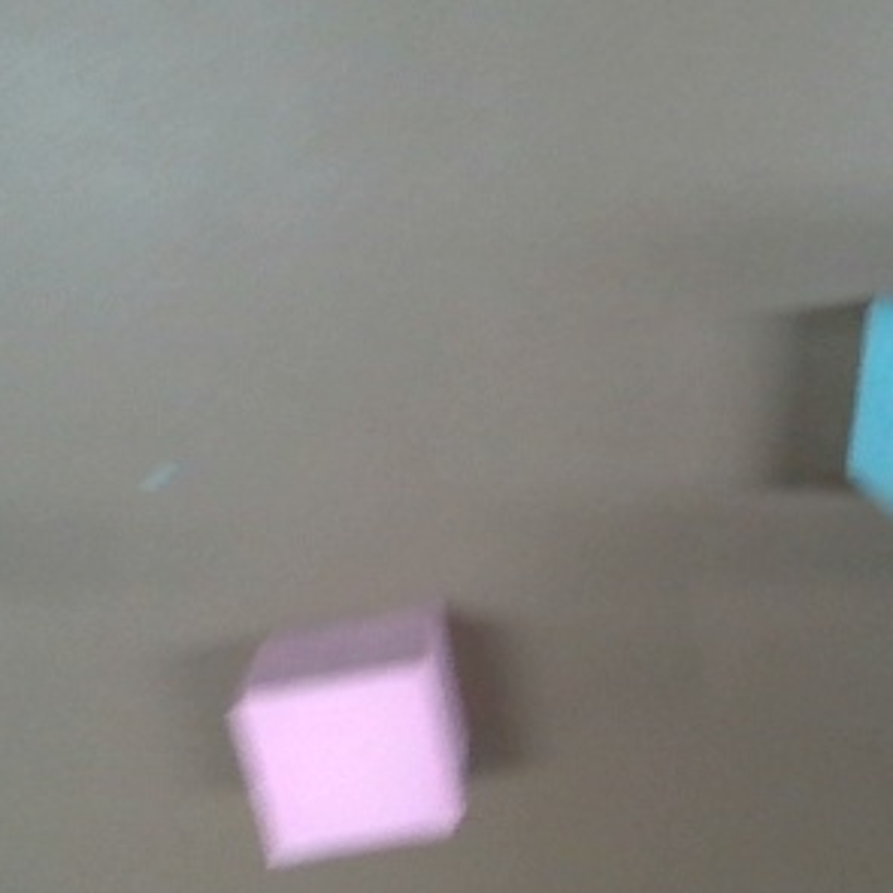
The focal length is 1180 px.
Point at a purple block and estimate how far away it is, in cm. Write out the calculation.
Pixel: (346, 721)
Opposite edges: (330, 626), (368, 850)
Size in the image = √((368 - 330)² + (850 - 626)²) = 227 px
True size ≈ 8.0 cm
Depth = focal length × true size / size in the image = 1180 × 8.0 / 227 = 41.6 cm
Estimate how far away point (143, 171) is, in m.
0.380
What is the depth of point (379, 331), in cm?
40.0
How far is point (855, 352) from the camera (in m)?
0.409
